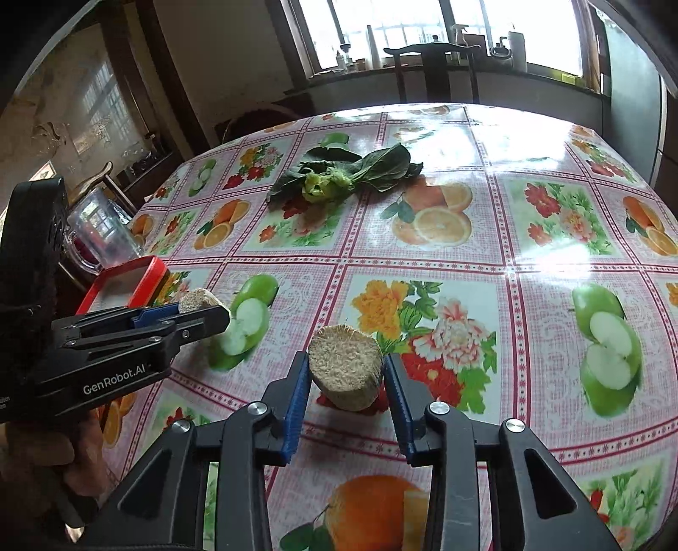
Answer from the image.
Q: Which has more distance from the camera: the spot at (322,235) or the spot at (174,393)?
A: spot at (322,235)
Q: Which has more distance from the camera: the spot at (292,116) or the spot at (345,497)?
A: spot at (292,116)
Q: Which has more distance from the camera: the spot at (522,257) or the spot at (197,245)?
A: spot at (197,245)
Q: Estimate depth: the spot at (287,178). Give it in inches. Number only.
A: 11.4
